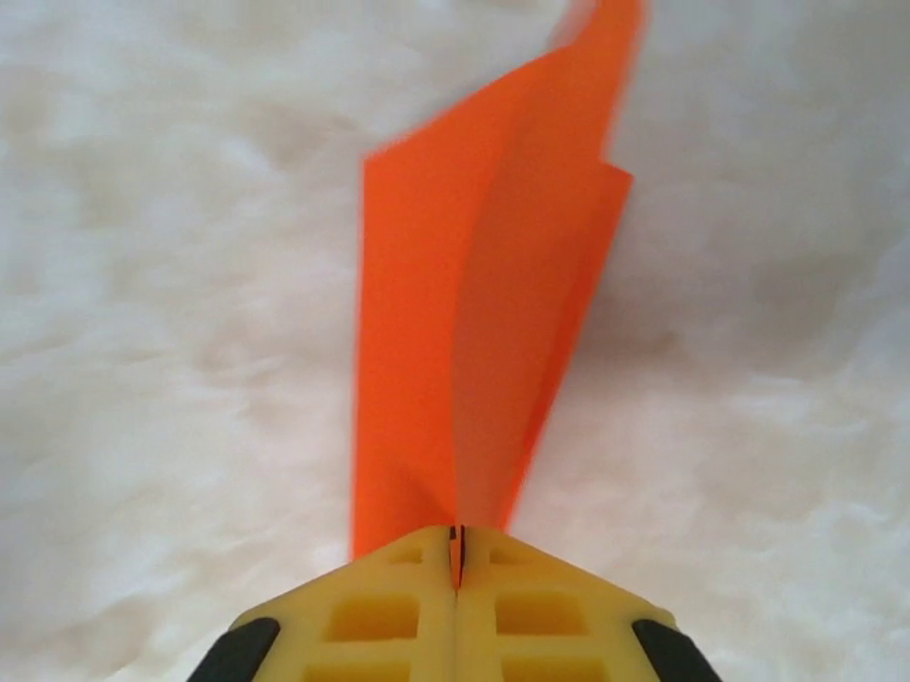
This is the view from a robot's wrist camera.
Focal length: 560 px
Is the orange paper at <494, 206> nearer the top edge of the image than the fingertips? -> Yes.
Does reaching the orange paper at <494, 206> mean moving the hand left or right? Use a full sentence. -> To center on the orange paper at <494, 206>, the arm must translate right.
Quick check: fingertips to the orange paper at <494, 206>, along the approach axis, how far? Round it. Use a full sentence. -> Along the gripper's pointing direction, the orange paper at <494, 206> lies ahead of the fingertips by 11 centimetres.
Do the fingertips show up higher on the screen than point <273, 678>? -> Yes.
